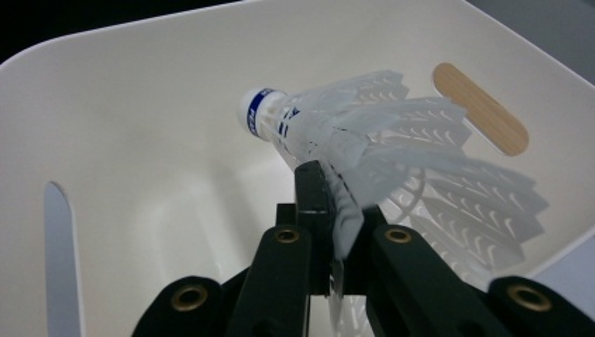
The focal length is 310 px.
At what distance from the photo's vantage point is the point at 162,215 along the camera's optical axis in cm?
24.5

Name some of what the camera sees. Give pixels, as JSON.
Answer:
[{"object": "shuttlecock", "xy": [337, 141]}]

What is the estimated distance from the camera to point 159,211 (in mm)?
245

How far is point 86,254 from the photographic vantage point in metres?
0.16

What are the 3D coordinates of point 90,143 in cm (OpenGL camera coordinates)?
(-12.2, 1.4, -17.9)

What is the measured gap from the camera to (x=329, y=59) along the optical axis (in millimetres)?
233

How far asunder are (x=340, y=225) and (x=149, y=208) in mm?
206

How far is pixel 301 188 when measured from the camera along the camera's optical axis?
87 millimetres

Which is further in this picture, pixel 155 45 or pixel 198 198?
pixel 198 198

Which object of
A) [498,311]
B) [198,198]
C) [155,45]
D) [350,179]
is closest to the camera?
[498,311]

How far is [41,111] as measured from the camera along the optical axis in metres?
0.15

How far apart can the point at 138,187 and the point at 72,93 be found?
0.09 m

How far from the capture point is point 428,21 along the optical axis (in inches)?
8.40

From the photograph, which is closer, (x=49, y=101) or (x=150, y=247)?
(x=49, y=101)

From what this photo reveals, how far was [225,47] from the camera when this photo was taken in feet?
0.62

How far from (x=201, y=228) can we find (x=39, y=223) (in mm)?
122

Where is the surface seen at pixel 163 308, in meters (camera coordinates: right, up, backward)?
(-0.024, -0.025, -0.054)

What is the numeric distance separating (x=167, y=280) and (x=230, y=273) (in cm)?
4.5
